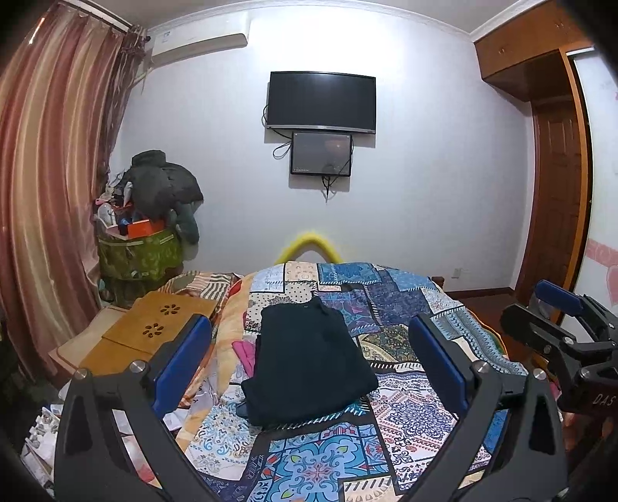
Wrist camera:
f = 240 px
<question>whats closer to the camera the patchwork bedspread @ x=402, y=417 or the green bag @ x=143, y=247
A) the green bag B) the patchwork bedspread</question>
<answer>B</answer>
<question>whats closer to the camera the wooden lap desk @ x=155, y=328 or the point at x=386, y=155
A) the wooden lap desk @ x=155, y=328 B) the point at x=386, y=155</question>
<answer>A</answer>
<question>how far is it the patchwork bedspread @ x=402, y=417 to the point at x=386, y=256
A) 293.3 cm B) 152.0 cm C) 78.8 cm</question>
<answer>B</answer>
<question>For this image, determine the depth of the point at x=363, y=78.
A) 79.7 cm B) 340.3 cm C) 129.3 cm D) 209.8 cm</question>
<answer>C</answer>
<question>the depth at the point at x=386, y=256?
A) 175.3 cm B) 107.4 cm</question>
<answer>A</answer>
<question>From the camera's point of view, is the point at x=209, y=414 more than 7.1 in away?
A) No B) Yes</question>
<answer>B</answer>
